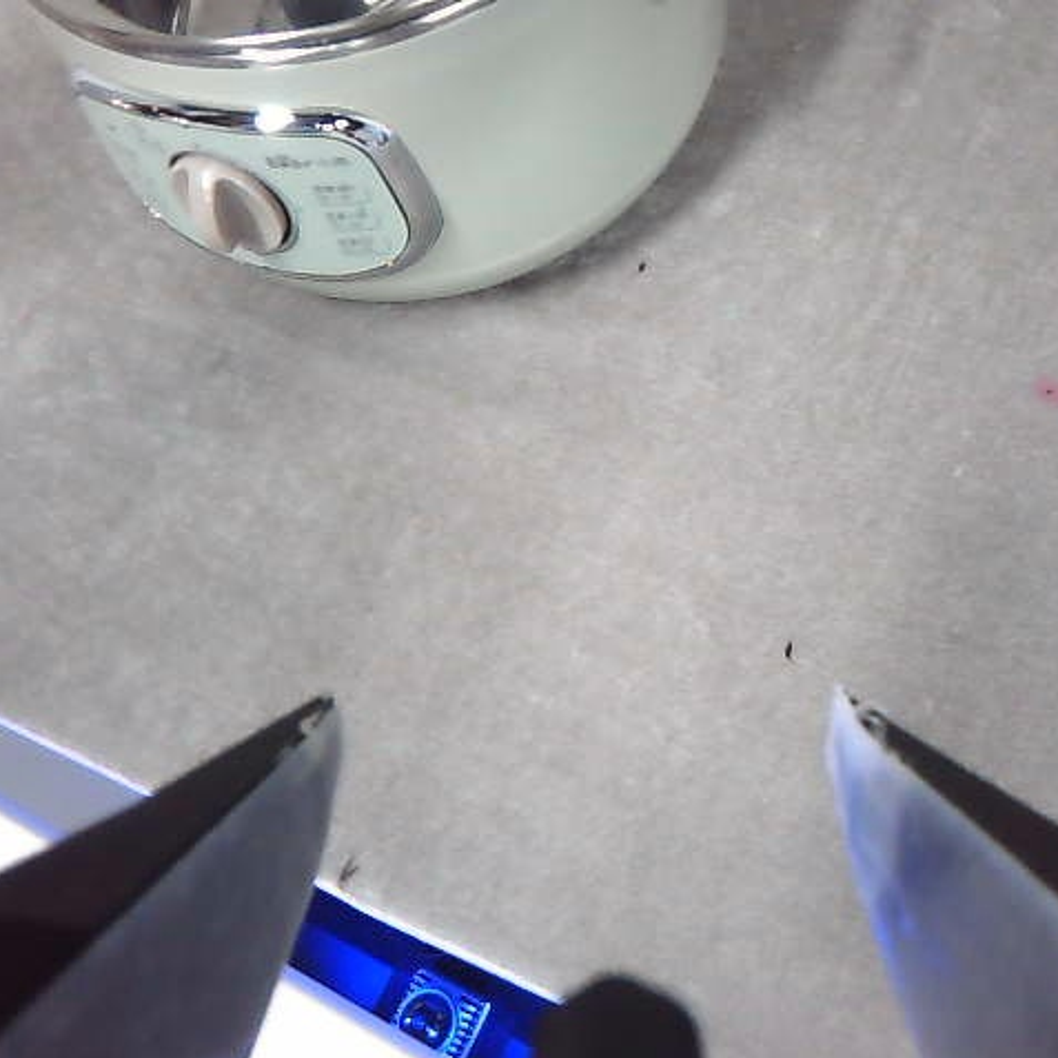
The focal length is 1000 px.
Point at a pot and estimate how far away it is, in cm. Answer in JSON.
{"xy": [389, 134], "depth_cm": 30.3}
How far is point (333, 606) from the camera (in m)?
0.361
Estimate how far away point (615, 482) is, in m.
0.364
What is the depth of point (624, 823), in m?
0.320
